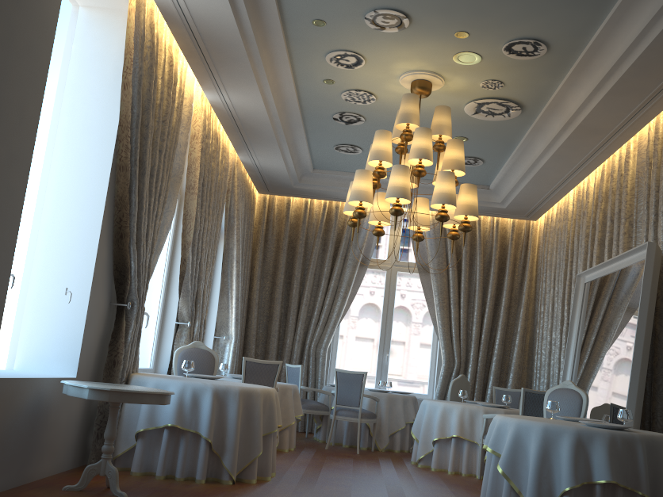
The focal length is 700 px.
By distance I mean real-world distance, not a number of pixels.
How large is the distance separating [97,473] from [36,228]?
221cm

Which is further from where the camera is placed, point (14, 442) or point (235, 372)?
point (235, 372)

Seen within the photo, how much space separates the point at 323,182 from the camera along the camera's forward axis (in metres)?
11.8

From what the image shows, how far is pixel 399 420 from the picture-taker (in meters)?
10.4

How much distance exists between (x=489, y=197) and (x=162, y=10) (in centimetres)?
688

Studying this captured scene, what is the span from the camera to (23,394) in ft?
16.2

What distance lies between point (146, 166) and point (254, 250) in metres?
6.07

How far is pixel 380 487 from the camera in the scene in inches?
267

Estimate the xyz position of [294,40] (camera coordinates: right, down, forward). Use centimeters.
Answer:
(-37, -212, 718)

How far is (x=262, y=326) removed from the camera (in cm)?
1243

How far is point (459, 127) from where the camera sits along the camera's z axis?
906 cm

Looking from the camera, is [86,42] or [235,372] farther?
[235,372]

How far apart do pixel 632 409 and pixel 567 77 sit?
3.35 meters

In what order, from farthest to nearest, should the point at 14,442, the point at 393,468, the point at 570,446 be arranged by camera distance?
1. the point at 393,468
2. the point at 570,446
3. the point at 14,442

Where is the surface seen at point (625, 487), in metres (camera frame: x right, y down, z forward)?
(2.26, 1.84, 5.37)

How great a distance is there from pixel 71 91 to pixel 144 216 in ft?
4.14

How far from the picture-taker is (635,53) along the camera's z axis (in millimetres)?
6225

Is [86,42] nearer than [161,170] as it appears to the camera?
Yes

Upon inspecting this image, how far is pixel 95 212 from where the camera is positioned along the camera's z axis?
6079 mm

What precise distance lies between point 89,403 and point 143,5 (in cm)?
355

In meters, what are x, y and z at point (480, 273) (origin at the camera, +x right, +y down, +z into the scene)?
(2.60, 0.44, 12.21)

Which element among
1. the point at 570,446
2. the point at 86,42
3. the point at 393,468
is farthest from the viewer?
the point at 393,468

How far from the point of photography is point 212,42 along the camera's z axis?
6.86 m
